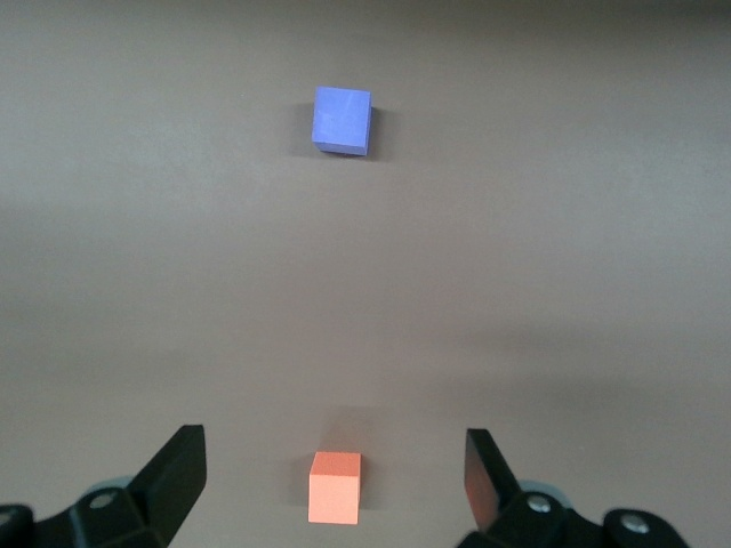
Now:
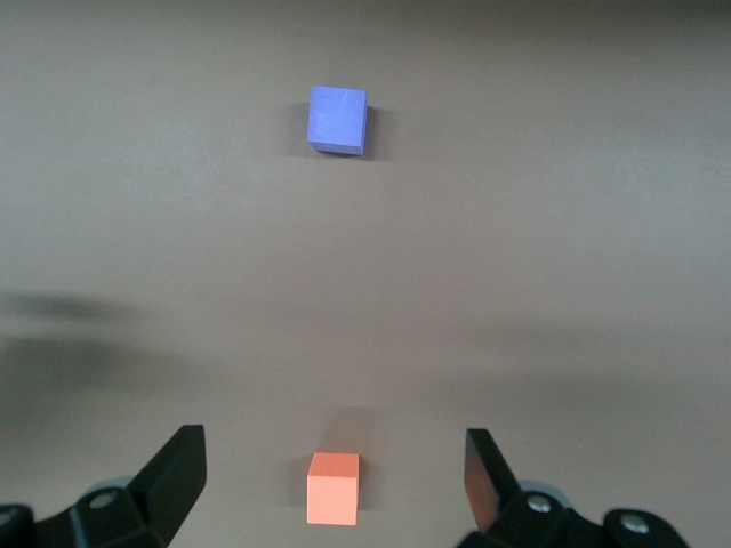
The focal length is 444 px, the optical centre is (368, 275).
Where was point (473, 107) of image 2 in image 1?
[477, 109]
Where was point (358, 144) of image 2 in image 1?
[362, 145]
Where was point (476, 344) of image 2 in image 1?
[478, 344]
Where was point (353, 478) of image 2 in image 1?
[355, 478]
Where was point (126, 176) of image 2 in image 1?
[130, 175]
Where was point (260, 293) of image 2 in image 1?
[264, 293]
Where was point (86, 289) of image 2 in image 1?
[89, 287]
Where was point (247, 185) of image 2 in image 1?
[251, 185]
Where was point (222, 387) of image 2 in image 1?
[224, 386]
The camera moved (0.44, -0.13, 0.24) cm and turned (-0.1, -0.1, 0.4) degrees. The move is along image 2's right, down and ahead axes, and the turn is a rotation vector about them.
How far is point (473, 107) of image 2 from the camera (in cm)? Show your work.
Same point in image 1: (477, 109)
Lens distortion: small
Corrected for the turn = (477, 109) rotated by (0.1, 0.1, -0.4) degrees = (477, 107)
Parallax in x = 477 - 473 = 4 px, too small to triangulate
Estimated depth ≈ 53.4 cm
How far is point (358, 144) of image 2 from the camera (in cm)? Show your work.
Same point in image 1: (362, 145)
Lens distortion: small
Corrected for the turn = (362, 145) rotated by (0.1, 0.1, -0.4) degrees = (362, 144)
Parallax in x = 362 - 358 = 4 px, too small to triangulate
Estimated depth ≈ 48.9 cm
